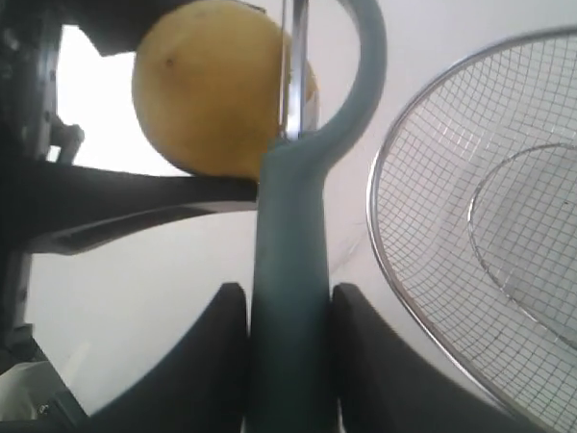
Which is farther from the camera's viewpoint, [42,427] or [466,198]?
[42,427]

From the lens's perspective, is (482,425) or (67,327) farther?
(67,327)

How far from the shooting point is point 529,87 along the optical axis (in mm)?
303

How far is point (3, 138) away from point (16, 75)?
20 mm

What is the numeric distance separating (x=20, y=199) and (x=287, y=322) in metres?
0.098

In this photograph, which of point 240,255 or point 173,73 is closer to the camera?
point 173,73

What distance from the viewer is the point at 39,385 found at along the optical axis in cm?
93.9

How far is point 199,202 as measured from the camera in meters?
0.153

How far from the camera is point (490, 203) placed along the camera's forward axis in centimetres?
32.6

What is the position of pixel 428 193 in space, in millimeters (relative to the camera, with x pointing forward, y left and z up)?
(335, -98, 16)

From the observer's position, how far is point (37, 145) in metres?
0.157

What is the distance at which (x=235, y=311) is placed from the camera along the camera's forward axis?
102 mm

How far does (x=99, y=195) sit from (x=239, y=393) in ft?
0.270

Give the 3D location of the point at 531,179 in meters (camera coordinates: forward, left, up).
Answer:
(0.317, -0.160, 0.025)

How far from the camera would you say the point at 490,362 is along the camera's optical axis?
28.0 centimetres

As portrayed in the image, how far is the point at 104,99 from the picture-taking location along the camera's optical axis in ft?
2.099

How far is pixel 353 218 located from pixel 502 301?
4.92 inches

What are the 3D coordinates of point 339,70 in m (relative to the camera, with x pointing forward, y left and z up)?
(0.437, -0.048, 0.136)

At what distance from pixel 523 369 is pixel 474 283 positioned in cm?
5.7

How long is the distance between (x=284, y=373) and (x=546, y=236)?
0.268 meters

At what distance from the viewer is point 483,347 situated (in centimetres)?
29.1

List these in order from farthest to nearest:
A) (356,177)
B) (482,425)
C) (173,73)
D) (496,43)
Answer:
(356,177) → (496,43) → (173,73) → (482,425)

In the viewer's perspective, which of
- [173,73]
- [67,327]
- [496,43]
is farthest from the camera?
[67,327]
